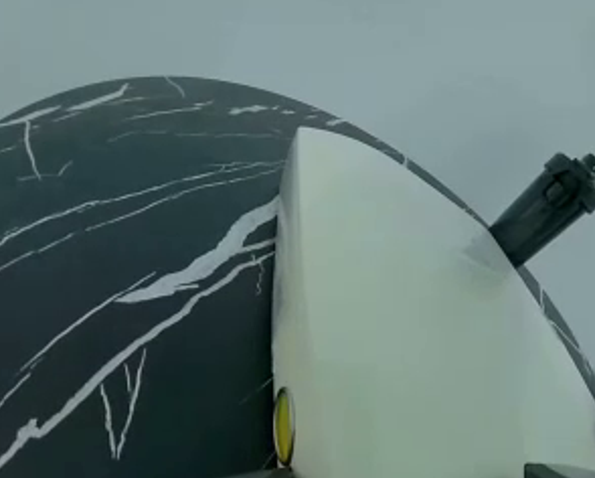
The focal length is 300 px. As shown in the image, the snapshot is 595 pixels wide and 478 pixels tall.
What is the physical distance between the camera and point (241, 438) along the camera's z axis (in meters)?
0.128

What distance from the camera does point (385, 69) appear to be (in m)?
0.720

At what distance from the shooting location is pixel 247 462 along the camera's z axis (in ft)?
0.391

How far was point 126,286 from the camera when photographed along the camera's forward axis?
0.171 m

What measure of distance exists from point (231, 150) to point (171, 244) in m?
0.149

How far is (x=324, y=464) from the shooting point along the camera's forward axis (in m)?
0.067

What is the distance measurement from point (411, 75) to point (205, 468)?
815 mm

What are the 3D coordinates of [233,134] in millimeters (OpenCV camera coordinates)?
(-70, -112, 353)

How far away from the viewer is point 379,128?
76.0 cm

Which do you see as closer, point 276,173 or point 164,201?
point 164,201

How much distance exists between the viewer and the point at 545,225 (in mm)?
311

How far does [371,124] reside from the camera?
2.522 ft

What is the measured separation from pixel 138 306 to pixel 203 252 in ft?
0.187

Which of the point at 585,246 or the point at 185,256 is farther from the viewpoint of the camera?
the point at 585,246

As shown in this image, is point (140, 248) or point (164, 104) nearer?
point (140, 248)

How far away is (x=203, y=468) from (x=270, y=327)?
0.285 feet

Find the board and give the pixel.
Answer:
(391,402)

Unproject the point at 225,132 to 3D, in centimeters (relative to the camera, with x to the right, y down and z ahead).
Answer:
(-7.8, -11.2, 34.9)
